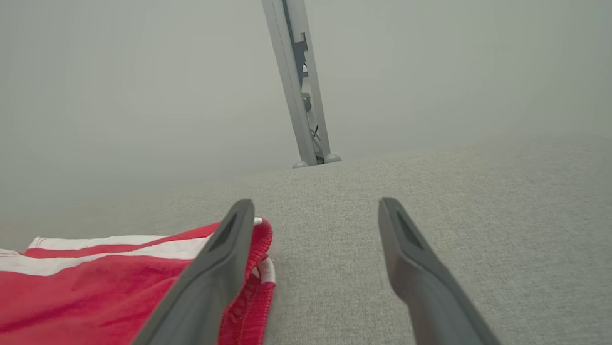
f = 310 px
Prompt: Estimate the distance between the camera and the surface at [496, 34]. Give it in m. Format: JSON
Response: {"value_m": 0.578}

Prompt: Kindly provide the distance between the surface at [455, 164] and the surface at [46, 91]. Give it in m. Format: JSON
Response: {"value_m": 0.796}

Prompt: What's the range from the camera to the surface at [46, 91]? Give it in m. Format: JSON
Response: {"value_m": 0.649}

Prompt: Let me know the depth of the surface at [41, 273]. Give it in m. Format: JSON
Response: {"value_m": 0.266}

